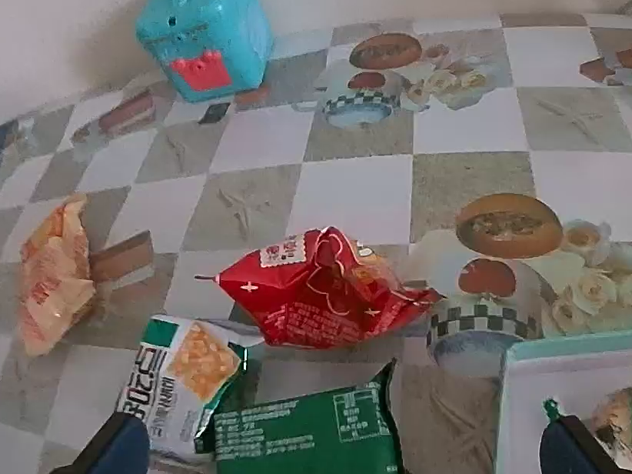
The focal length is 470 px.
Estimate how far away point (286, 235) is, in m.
0.256
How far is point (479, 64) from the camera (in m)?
0.292
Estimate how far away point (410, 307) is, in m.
0.175
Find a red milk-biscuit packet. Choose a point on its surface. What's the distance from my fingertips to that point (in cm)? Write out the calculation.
Where the fingertips would meet: pixel (344, 409), depth ~ 12.9 cm
Red milk-biscuit packet: pixel (317, 288), depth ~ 17.9 cm
Forward = object depth - fingertip depth = 17.9 - 12.9 = 5.0 cm
Right of the fingertips ~ -1.0 cm
Down from the fingertips ~ -3.3 cm
Straight-line distance = sqrt(forward**2 + right**2 + down**2) = sqrt(5.0**2 + (-1.0)**2 + (-3.3)**2) = 6.1 cm
